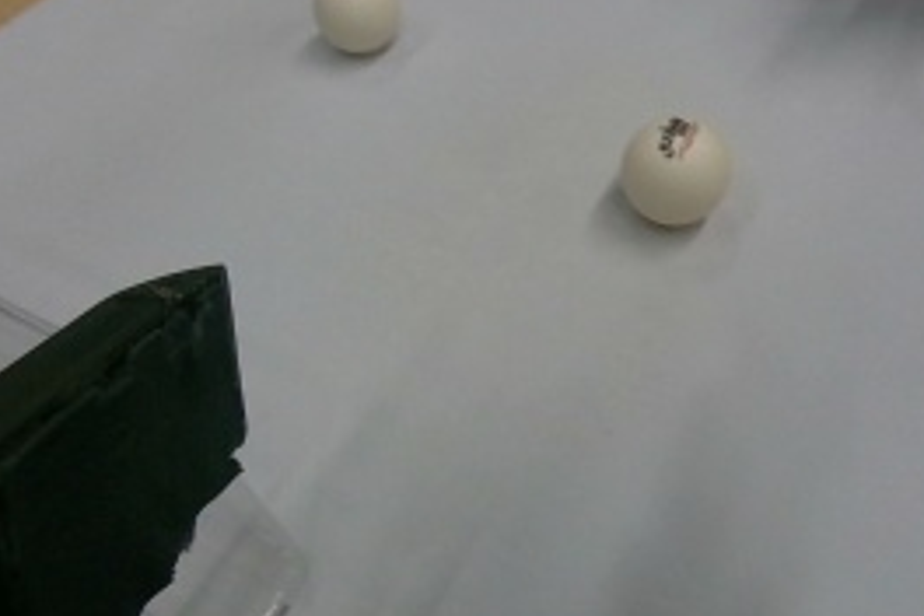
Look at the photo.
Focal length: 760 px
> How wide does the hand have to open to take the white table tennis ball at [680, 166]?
3.8 cm wide.
